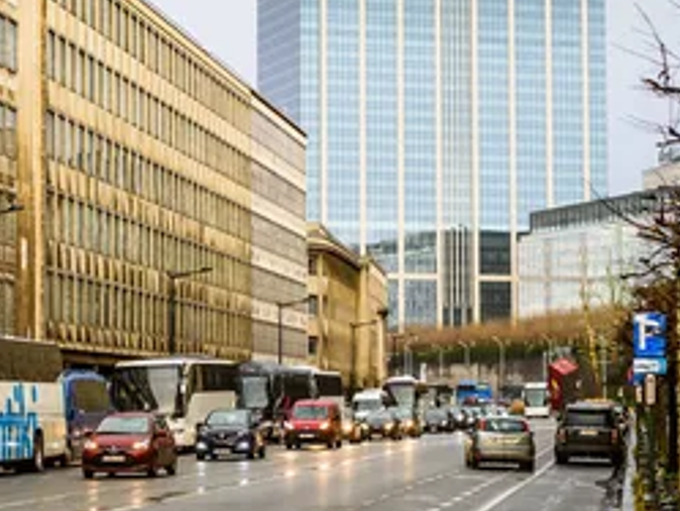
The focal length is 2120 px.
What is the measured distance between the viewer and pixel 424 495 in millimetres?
42585

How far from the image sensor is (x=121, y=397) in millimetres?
77170

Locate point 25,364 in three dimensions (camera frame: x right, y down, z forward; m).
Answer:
(-8.82, 3.08, 59.40)

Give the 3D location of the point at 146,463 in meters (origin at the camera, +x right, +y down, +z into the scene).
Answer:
(-4.69, 5.02, 51.38)

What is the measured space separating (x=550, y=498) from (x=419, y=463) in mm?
22146

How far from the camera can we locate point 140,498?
3977cm

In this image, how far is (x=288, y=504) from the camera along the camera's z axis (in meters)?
37.8

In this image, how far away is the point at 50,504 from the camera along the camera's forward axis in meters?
37.7

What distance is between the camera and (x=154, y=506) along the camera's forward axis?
36.6 meters

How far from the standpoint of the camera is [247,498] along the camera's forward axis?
39.8 metres

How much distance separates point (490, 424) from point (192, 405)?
19.6m

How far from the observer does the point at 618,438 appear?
219ft

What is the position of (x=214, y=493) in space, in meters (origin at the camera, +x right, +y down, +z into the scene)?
(-2.49, 4.70, 42.13)

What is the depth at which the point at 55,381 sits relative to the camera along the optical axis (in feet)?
210
